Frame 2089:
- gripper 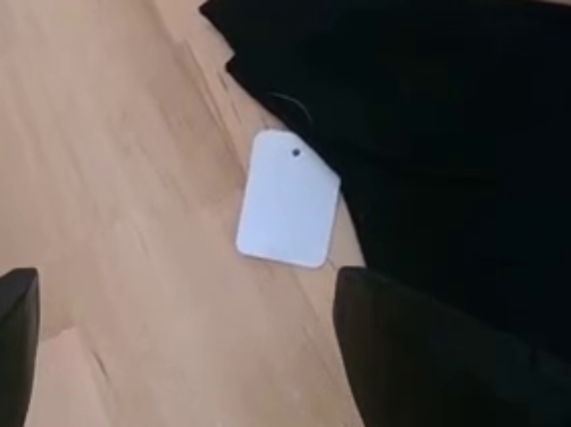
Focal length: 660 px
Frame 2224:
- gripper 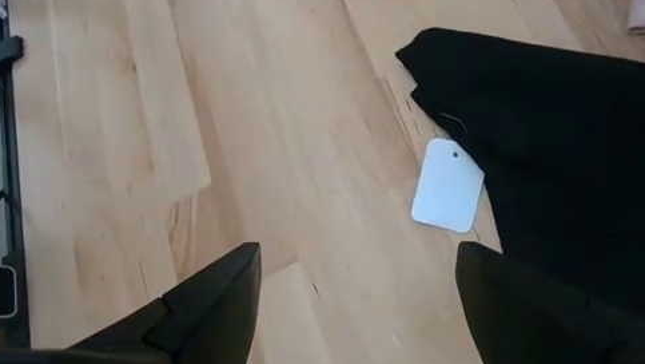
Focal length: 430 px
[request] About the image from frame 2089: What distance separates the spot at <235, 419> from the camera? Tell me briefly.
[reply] Estimated at 25.4 cm.
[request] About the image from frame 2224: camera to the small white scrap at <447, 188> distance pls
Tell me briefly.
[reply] Looks like 25.5 cm.
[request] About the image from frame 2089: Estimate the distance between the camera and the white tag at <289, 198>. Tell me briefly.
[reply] 26.7 cm, roughly.
